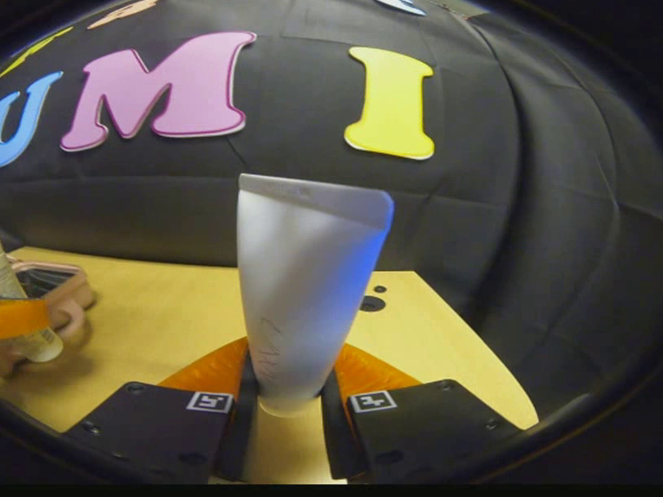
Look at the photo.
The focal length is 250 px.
Prompt: Say which is more distant from the camera: the spot at (x=109, y=286) or the spot at (x=79, y=259).
Response: the spot at (x=79, y=259)

Prompt: I'd like the distance from the camera to the spot at (x=249, y=425).
Response: approx. 0.056 meters

Prompt: Compare the depth of the spot at (x=415, y=150) and the spot at (x=167, y=148). Which is farther?
Response: the spot at (x=415, y=150)

Prompt: distance camera the spot at (x=299, y=147)
Response: approx. 0.365 meters

Prompt: Tell me how far into the scene the spot at (x=176, y=204) sits, measured from the camera.
Response: approx. 0.370 meters

